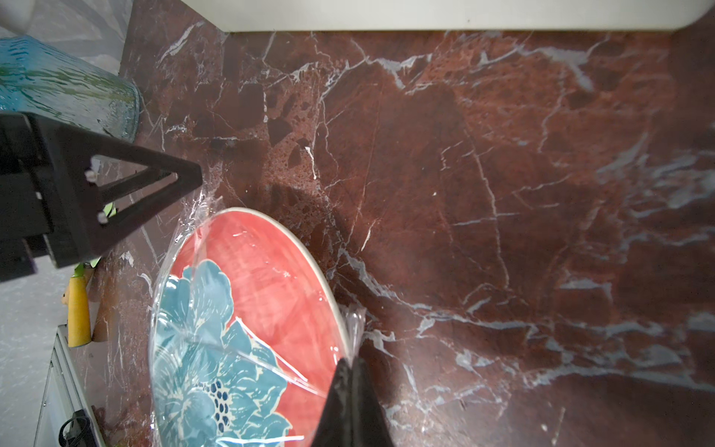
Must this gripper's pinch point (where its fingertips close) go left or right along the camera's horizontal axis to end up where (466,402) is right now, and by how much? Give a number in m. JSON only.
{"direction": "right", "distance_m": 0.057}

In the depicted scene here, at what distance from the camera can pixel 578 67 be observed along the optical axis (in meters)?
0.11

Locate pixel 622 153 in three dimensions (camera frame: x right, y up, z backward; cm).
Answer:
(11.1, 2.7, -10.2)

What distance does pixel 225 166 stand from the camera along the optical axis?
248 mm

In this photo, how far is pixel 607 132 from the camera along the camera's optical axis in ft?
0.34

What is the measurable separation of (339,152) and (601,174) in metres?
0.14

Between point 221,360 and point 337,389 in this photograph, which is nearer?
point 337,389

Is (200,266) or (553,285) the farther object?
(200,266)

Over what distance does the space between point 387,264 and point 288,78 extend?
0.17 m

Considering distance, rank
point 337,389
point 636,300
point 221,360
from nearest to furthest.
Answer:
point 337,389 < point 636,300 < point 221,360

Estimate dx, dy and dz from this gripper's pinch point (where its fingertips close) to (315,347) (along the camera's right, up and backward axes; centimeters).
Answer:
(-2.2, -2.2, -6.4)

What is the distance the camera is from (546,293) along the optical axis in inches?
4.36

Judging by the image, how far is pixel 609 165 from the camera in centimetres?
10.4

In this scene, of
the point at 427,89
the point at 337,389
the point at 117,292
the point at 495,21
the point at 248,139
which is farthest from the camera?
the point at 117,292

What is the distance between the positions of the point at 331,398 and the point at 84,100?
0.50m

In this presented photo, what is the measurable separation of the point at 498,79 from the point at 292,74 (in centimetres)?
15.4

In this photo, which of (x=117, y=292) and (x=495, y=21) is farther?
(x=117, y=292)

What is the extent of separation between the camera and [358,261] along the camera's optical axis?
162mm

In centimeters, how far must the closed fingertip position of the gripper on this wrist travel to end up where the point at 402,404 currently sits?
6.7

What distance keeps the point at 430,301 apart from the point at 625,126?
0.11 metres

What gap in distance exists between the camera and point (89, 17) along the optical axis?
43.3 cm

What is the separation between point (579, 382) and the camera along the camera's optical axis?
10.3 cm

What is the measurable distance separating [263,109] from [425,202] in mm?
168

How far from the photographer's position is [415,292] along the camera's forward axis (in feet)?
0.46

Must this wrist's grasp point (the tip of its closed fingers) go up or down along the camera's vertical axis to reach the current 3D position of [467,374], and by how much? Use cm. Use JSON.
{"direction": "down", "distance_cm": 1.8}

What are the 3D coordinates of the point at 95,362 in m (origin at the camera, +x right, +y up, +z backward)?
(-0.395, -0.199, -0.390)

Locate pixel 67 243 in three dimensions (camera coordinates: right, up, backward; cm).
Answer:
(-14.4, -0.9, -12.9)
